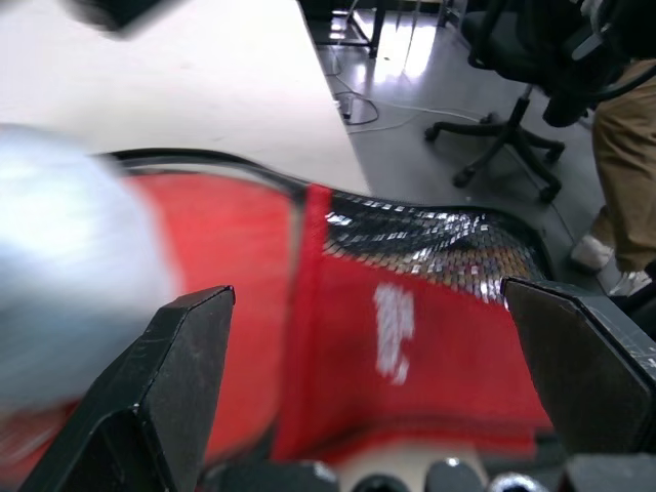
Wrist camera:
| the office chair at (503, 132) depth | 126 centimetres |
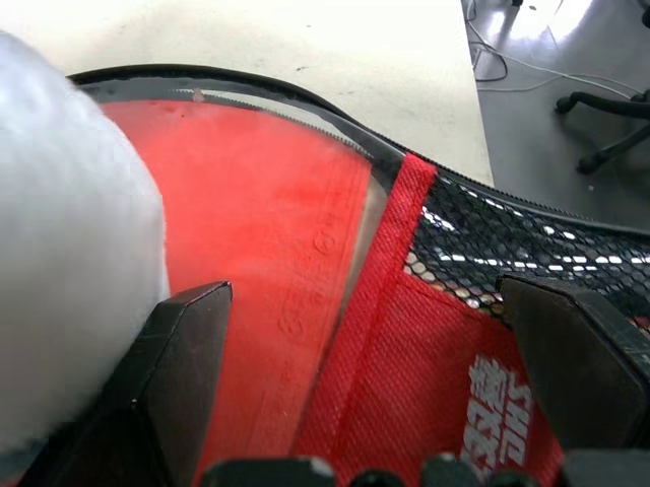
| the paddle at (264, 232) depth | 12 centimetres |
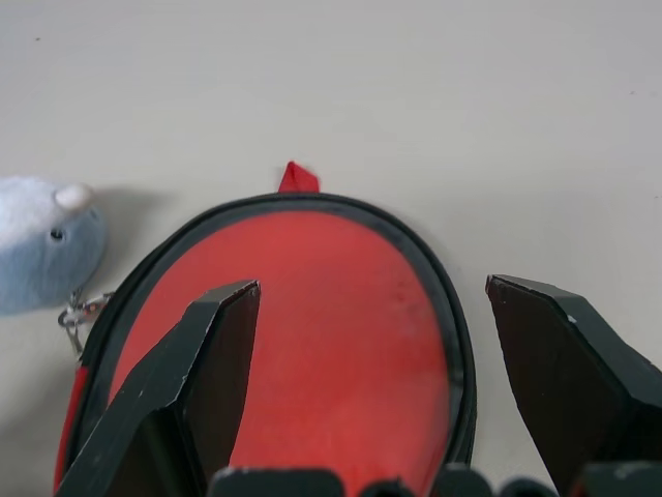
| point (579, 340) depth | 7 centimetres |
